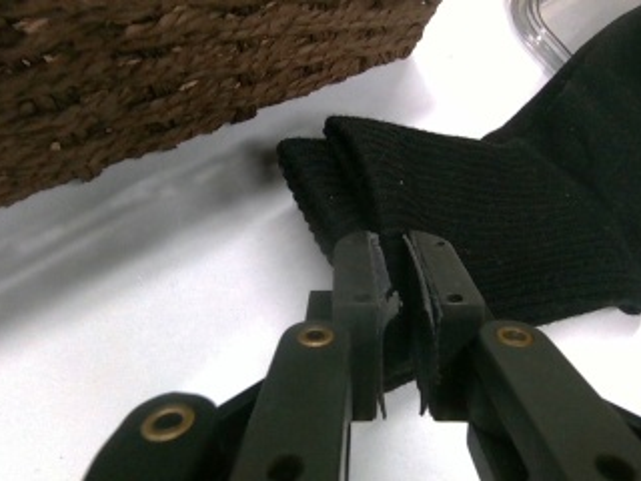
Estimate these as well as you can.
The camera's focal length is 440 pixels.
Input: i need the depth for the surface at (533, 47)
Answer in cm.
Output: From the lens, the surface at (533, 47) is about 20.5 centimetres away.
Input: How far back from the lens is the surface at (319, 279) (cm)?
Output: The surface at (319, 279) has a depth from the camera of 14.4 centimetres.
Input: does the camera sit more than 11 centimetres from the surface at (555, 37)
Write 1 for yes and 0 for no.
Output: 1
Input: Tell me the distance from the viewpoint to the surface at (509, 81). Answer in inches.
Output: The surface at (509, 81) is at a depth of 7.7 inches.
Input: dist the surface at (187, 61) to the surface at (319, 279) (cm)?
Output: The surface at (187, 61) and the surface at (319, 279) are 7.5 centimetres apart.
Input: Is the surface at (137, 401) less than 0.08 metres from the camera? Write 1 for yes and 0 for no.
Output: 0
